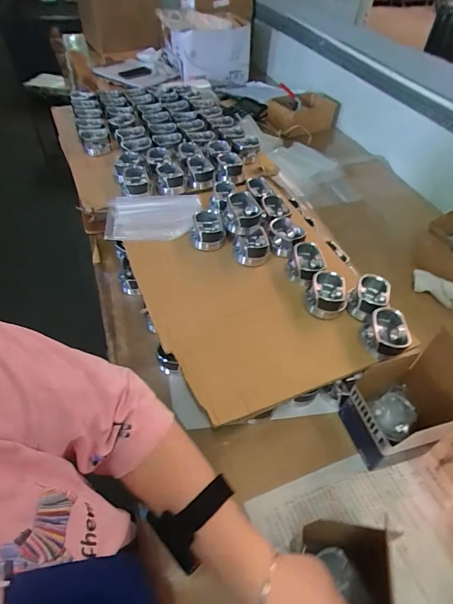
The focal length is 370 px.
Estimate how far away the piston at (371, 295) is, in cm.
66.2
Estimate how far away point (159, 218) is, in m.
0.78
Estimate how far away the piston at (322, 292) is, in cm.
66.3
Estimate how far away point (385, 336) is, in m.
0.58
